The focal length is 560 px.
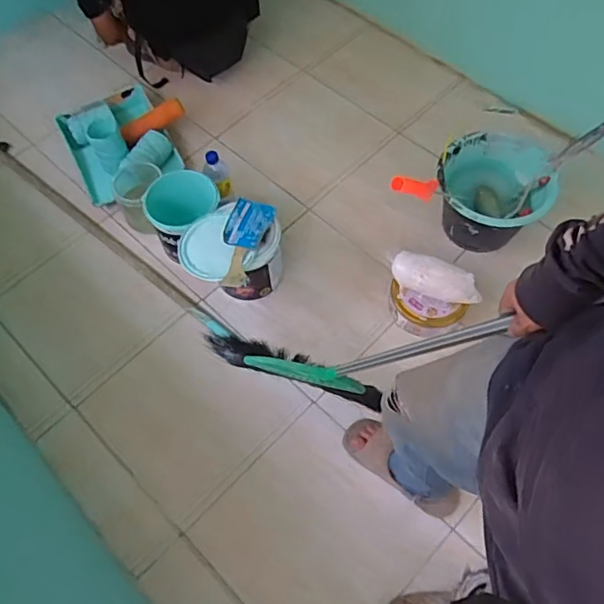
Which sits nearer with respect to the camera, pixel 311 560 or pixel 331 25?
pixel 311 560

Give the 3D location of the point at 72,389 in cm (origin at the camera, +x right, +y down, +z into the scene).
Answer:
(-55.3, 21.1, 134.8)

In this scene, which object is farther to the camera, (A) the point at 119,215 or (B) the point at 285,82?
(B) the point at 285,82

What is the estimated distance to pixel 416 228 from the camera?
1.488m

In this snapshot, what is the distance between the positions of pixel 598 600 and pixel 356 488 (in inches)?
37.08

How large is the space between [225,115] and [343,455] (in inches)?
45.91

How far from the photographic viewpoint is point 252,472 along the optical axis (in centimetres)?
124.7

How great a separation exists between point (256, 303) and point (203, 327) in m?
0.147

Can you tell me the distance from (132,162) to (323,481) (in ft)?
3.308

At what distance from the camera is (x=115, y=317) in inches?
56.41

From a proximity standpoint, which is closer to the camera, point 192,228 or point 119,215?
point 192,228

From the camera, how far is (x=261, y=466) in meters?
1.251

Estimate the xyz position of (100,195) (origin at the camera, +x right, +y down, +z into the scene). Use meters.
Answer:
(-0.570, -0.300, 1.583)

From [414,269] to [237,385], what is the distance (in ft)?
1.651

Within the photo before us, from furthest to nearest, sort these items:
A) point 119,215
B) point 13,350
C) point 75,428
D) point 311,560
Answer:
point 119,215
point 13,350
point 75,428
point 311,560

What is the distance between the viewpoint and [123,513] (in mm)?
1193

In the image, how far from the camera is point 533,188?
1.397 metres

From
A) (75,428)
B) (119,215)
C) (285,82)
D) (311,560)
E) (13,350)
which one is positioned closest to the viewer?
(311,560)

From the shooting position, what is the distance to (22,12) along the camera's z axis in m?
1.932

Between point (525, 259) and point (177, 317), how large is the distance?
2.987 feet

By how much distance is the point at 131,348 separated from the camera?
54.57 inches

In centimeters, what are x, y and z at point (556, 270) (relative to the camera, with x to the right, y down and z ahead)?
(22.3, -2.7, 49.1)

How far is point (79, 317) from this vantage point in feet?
4.733
